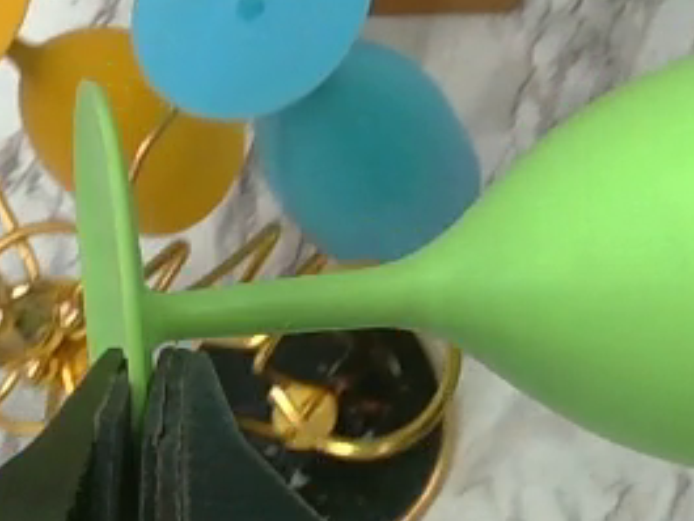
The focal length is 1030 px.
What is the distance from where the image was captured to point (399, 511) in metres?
0.537

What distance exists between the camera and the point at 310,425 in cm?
55.8

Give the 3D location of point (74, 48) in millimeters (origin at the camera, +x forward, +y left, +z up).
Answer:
(394, 107, 84)

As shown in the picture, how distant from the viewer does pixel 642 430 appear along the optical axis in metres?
0.171

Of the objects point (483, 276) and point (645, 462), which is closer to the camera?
point (483, 276)

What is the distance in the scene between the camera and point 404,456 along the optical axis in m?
0.544

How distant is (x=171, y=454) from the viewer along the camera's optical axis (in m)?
0.100

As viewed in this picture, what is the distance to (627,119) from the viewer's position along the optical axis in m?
0.173

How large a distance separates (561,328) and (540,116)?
44.4 cm

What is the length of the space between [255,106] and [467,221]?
0.128 meters

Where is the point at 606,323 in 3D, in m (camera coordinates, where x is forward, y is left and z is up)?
(0.162, -0.039, -0.009)

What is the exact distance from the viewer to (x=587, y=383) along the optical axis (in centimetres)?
16.7

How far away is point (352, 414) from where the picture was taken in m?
0.556

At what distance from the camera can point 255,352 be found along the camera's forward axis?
58.0 centimetres

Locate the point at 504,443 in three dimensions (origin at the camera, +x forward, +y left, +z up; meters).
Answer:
(0.552, -0.080, -0.095)

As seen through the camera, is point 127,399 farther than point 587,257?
No

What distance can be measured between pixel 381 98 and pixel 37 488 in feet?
0.970

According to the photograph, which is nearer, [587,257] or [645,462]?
[587,257]

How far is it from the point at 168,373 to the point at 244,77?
17.8cm

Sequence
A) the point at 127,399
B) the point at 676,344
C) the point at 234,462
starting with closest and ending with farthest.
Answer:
the point at 234,462 → the point at 127,399 → the point at 676,344

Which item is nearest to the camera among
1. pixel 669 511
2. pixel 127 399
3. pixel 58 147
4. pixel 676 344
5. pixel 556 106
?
pixel 127 399
